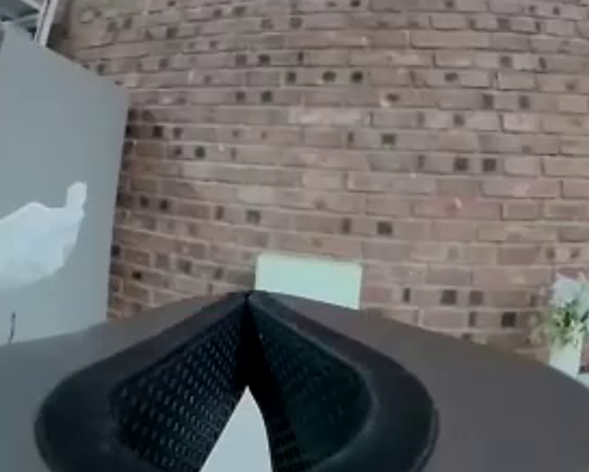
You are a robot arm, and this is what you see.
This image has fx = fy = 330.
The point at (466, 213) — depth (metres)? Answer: I'd say 0.837 m.
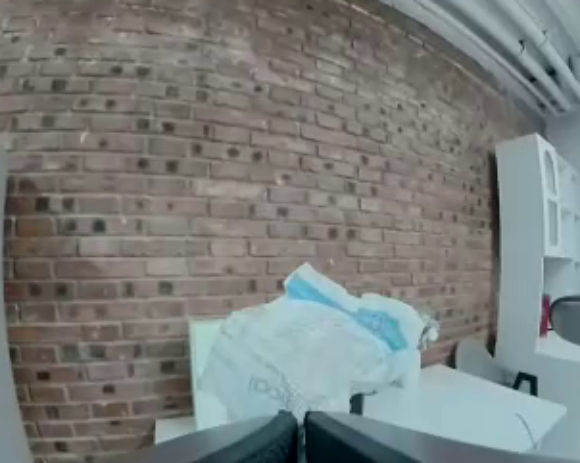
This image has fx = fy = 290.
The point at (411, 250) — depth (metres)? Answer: I'd say 1.188 m.
